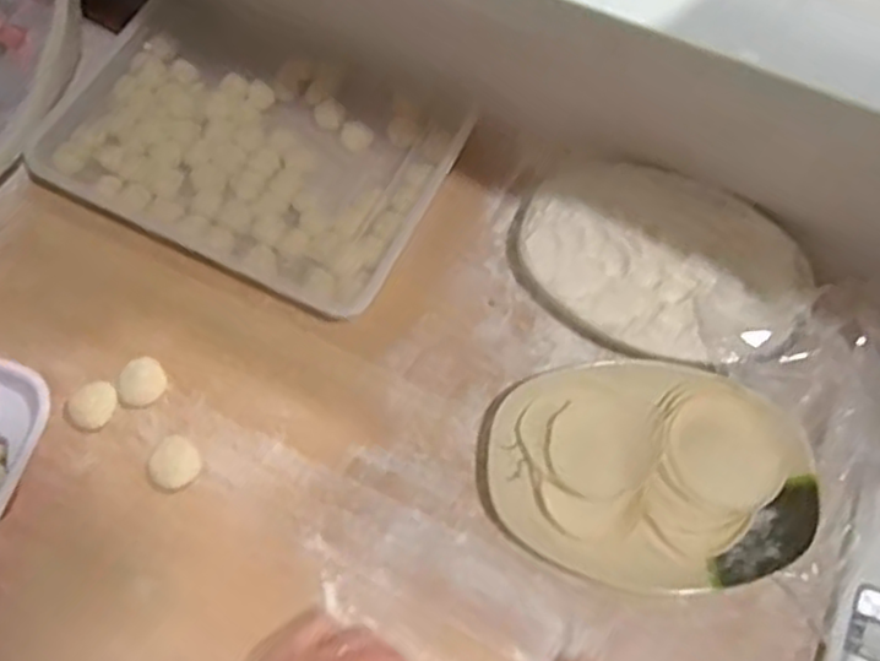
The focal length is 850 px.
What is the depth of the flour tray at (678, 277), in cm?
59.3
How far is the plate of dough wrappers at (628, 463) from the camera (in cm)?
53.5
